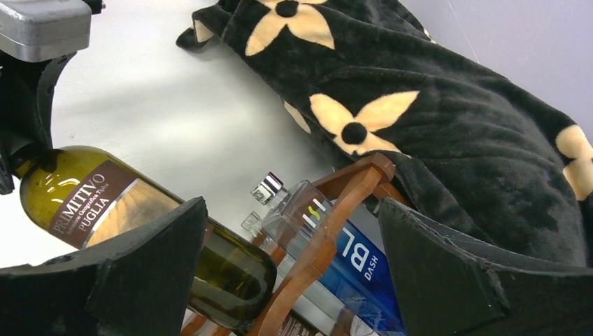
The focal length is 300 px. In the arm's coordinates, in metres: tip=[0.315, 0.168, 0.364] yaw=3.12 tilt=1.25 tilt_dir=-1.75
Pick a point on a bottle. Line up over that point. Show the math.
Bottle: at (89, 199)
Going straight down, the gripper lands at: (225, 231)
Error right in the picture: about -0.103 m
Error up in the picture: about 0.018 m
Picture right, in the arm's axes = (cos(yaw), sin(yaw)) = (cos(3.12), sin(3.12)) = (-1.000, 0.022)
Picture up, in the arm's axes = (-sin(yaw), cos(yaw)) = (-0.022, -1.000)
Move = error right * picture right + error up * picture up = -0.103 * (-1.000, 0.022) + 0.018 * (-0.022, -1.000) = (0.103, -0.020) m
New position = tip + move = (0.315, 0.168) + (0.103, -0.020) = (0.418, 0.148) m
Distance to move = sqrt(0.103^2 + (-0.020)^2) = 0.105 m
Already lined up (within 0.02 m)? 0.105 >= 0.02, so no
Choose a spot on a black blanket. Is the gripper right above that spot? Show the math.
Black blanket: at (382, 92)
Going straight down, the gripper lands at: (225, 231)
Error right in the picture: about 0.172 m
Error up in the picture: about 0.174 m
Picture right, in the arm's axes = (cos(yaw), sin(yaw)) = (cos(3.12), sin(3.12)) = (-1.000, 0.022)
Picture up, in the arm's axes = (-sin(yaw), cos(yaw)) = (-0.022, -1.000)
Move = error right * picture right + error up * picture up = 0.172 * (-1.000, 0.022) + 0.174 * (-0.022, -1.000) = (-0.176, -0.170) m
New position = tip + move = (0.315, 0.168) + (-0.176, -0.170) = (0.139, -0.002) m
Distance to move = sqrt((-0.176)^2 + (-0.170)^2) = 0.245 m
Lined up (within 0.02 m)? 0.245 >= 0.02, so no
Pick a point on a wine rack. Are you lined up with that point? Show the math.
Wine rack: at (363, 178)
Going straight down, the gripper lands at: (225, 231)
Error right in the picture: about 0.123 m
Error up in the picture: about 0.055 m
Picture right, in the arm's axes = (cos(yaw), sin(yaw)) = (cos(3.12), sin(3.12)) = (-1.000, 0.022)
Picture up, in the arm's axes = (-sin(yaw), cos(yaw)) = (-0.022, -1.000)
Move = error right * picture right + error up * picture up = 0.123 * (-1.000, 0.022) + 0.055 * (-0.022, -1.000) = (-0.124, -0.052) m
New position = tip + move = (0.315, 0.168) + (-0.124, -0.052) = (0.191, 0.116) m
Distance to move = sqrt((-0.124)^2 + (-0.052)^2) = 0.134 m
Lined up (within 0.02 m)? 0.134 >= 0.02, so no
